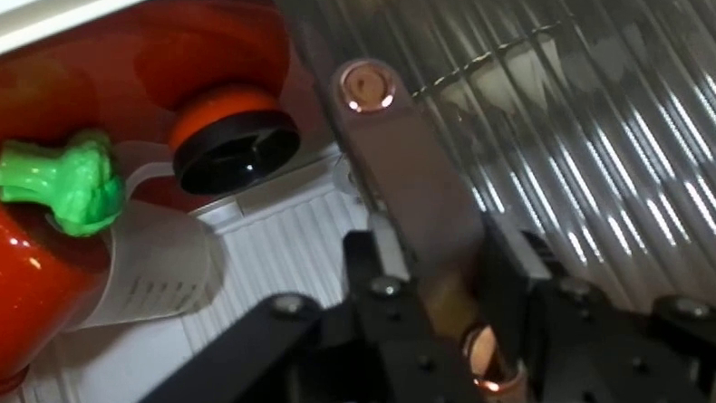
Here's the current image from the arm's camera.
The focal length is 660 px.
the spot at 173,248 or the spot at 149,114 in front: The spot at 149,114.
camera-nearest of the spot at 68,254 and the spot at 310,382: The spot at 310,382.
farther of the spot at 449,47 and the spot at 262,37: The spot at 262,37.
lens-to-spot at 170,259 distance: 42.0 centimeters.
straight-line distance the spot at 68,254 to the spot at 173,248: 9.6 centimeters.
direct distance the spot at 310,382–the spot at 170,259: 32.3 centimeters.
